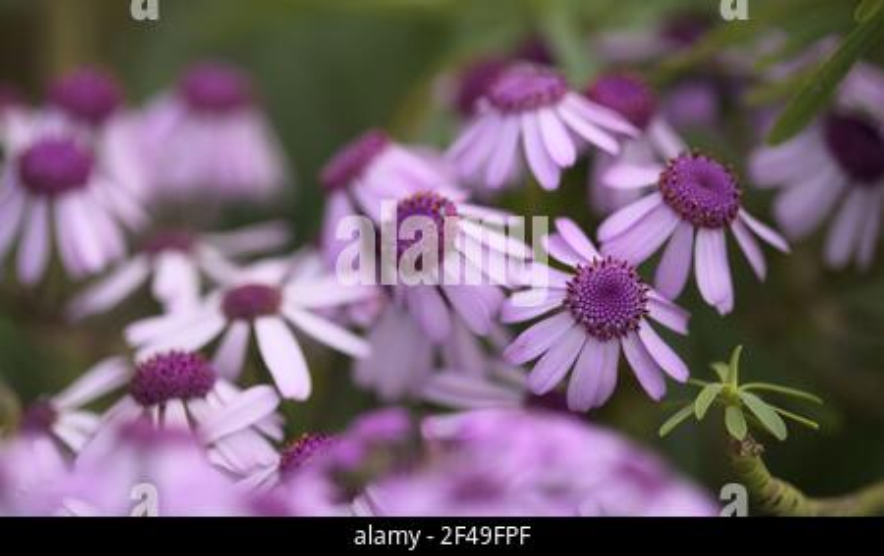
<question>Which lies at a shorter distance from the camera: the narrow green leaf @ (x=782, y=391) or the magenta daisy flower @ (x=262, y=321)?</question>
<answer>The narrow green leaf is the nearer one.</answer>
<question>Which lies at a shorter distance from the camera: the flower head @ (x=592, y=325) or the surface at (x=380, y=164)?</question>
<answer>The flower head @ (x=592, y=325) is the nearer one.</answer>
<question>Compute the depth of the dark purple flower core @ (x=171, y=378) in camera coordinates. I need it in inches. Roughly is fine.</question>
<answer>About 10 in from the camera.</answer>
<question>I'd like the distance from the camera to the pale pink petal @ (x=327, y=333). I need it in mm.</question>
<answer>The pale pink petal @ (x=327, y=333) sits about 284 mm away.</answer>
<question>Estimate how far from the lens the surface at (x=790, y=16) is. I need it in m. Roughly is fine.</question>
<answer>The camera is 0.29 m from the surface at (x=790, y=16).</answer>
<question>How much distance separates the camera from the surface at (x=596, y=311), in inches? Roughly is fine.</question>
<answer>10 in from the camera.</answer>
